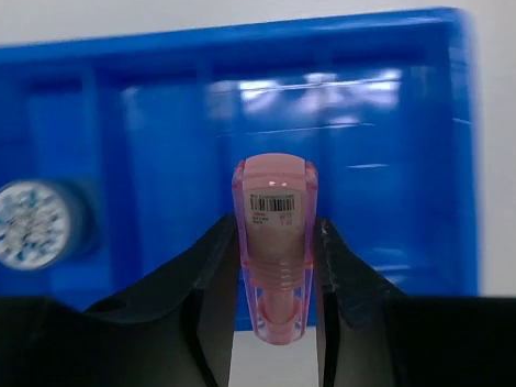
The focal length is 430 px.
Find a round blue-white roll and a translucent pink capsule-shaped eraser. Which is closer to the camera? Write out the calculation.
Round blue-white roll: pixel (30, 222), depth ≈ 29.5 cm
Translucent pink capsule-shaped eraser: pixel (276, 207), depth ≈ 13.2 cm
Depths: 13.2 < 29.5
Closer: translucent pink capsule-shaped eraser
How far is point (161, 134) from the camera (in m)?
0.358
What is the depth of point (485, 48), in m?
0.348
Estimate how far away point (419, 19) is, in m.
0.265
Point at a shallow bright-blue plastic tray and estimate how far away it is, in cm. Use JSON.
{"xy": [456, 129], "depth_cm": 27.9}
